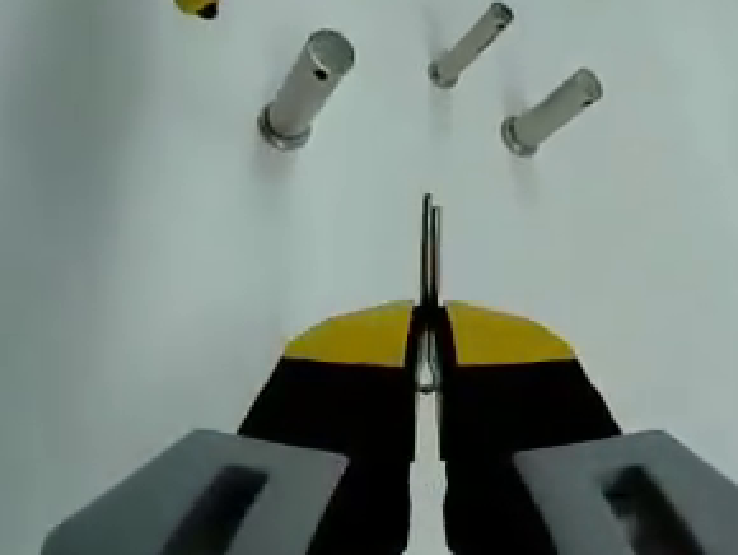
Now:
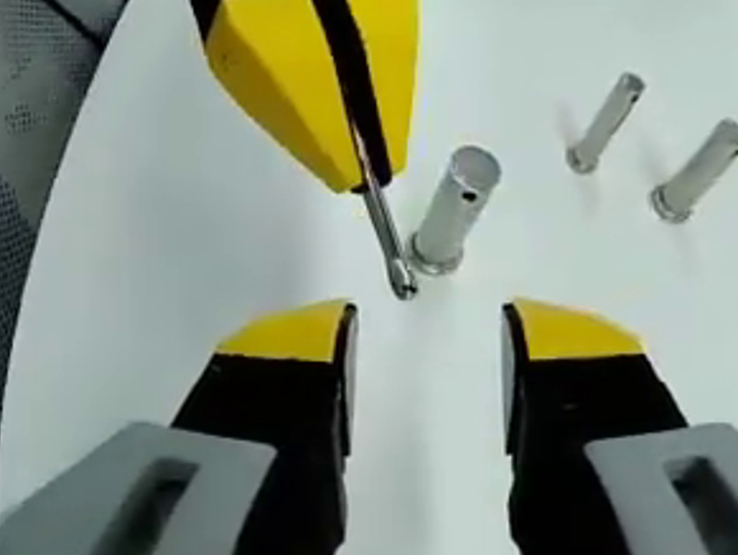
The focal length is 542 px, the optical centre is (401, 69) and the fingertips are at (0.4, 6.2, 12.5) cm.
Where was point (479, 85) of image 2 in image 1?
out of view
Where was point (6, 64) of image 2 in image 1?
out of view
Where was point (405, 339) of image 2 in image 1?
[243, 204]
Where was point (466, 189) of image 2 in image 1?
[319, 67]
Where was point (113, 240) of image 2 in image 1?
out of view
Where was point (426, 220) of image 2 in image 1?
[280, 91]
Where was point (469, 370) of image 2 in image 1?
[297, 245]
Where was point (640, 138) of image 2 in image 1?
[502, 68]
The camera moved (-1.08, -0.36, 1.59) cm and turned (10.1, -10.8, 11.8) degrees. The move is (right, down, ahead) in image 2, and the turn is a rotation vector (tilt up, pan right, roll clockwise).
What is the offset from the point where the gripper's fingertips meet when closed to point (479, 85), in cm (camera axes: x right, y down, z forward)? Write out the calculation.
Same point in image 1: out of view, so can't triangulate
Estimated depth ≈ 31.6 cm
Right of the camera = (x - centre x) × depth / focal length = (479 - 401) × 31.6 / 542 = 4.5 cm
Down from the camera = (y - centre y) × depth / focal length = (85 - 69) × 31.6 / 542 = 0.9 cm
From the fingertips = (right, down, depth) - fingertips = (4.5, 0.9, 31.6) - (0.4, 6.2, 12.5) = (4.1, -5.3, 19.1) cm
Is that point where the fingertips would close? no
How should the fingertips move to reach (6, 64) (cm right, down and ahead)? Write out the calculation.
Same point in image 1: out of view, so can't triangulate
Estimated depth ≈ 22.3 cm
Right of the camera ≈ -20.2 cm
Down from the camera ≈ -0.2 cm
From the fingertips = (right, down, depth) - fingertips = (-20.2, -0.2, 22.3) - (0.4, 6.2, 12.5) = (-20.6, -6.4, 9.8) cm
Is that point where the fingertips would close? no
